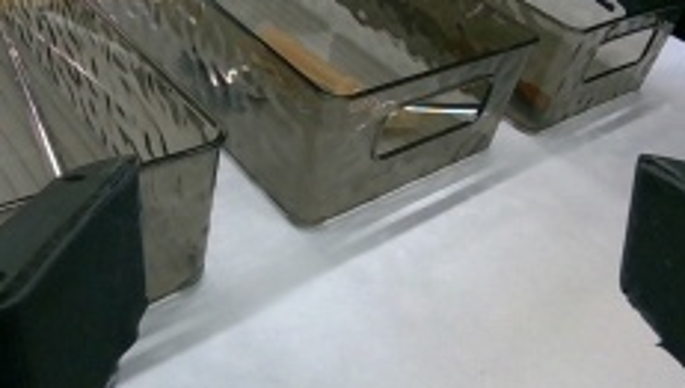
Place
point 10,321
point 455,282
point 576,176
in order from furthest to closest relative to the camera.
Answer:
point 576,176
point 455,282
point 10,321

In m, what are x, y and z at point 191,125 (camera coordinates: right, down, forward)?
(-0.058, -0.026, 0.245)

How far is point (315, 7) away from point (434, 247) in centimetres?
24.1

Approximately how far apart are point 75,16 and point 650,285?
0.925 feet

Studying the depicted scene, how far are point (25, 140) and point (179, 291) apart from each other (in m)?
0.122

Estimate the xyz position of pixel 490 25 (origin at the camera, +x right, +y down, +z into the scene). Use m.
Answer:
(0.085, -0.097, 0.363)

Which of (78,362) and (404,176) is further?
(404,176)

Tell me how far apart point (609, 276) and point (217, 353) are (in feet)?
0.648

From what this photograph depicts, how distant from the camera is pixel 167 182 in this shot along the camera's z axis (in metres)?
0.219

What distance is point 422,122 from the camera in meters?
0.357

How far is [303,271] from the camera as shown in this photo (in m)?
0.292

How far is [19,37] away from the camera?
0.368 metres

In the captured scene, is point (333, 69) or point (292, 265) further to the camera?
point (333, 69)

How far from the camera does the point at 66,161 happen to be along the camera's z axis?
30.9 centimetres

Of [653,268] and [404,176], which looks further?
[404,176]

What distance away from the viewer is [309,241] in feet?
1.004

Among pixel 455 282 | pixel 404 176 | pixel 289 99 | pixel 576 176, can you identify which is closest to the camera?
pixel 289 99

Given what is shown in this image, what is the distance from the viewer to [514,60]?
0.337 meters

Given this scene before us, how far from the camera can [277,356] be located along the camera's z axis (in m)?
0.257

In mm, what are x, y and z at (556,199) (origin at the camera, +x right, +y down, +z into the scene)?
(121, 3, 367)

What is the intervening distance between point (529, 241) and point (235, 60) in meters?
0.175

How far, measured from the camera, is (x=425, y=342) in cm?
27.5

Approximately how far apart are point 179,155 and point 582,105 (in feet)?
1.037
